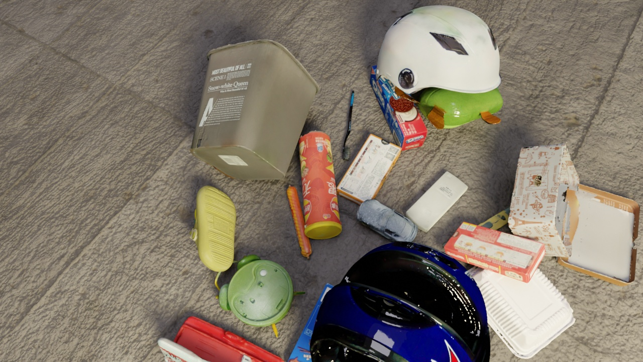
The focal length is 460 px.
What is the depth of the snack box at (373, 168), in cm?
95.9
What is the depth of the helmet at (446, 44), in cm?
92.6
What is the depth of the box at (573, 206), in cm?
85.5
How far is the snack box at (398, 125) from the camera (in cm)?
101.6
